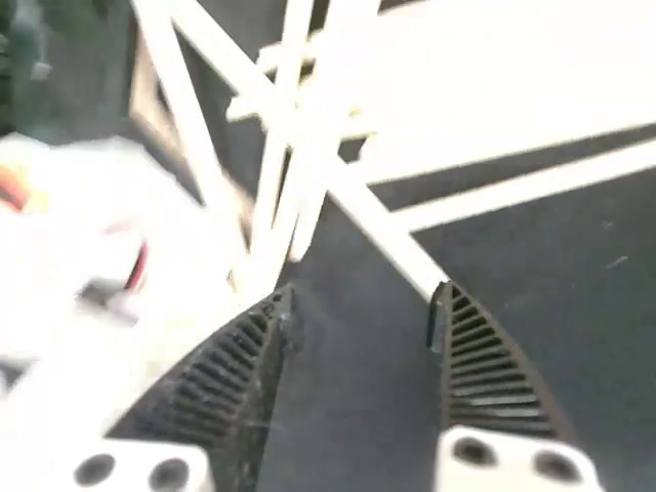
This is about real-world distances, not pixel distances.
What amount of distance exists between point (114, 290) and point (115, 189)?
3.9 cm

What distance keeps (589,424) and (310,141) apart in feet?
0.533

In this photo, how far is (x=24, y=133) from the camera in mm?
149

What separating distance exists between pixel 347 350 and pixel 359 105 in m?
0.096

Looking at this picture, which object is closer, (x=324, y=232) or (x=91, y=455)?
(x=91, y=455)

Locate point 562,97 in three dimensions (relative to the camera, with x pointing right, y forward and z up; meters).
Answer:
(0.067, 0.131, 0.040)

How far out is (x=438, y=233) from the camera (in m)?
0.155

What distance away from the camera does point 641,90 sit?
5.03 inches

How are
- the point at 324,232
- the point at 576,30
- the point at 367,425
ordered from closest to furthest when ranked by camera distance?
the point at 576,30 → the point at 324,232 → the point at 367,425

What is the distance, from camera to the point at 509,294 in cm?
16.4

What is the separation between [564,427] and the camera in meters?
0.081

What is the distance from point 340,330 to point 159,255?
72 mm

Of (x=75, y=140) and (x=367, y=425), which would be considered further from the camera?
(x=367, y=425)

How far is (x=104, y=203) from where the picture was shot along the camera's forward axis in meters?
0.146

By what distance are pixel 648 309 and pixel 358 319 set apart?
0.331 ft

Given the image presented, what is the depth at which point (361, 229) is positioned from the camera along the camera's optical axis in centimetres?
15.7

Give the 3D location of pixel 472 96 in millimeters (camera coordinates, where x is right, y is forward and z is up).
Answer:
(43, 133, 40)

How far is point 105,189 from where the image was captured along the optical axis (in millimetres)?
144

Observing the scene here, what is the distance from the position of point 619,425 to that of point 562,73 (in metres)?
0.148

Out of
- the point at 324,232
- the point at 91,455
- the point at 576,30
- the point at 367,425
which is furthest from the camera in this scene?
the point at 367,425

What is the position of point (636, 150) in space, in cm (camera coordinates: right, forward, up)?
(9.1, 13.6, 2.6)

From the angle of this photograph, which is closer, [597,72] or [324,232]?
[597,72]

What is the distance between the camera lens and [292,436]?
211mm
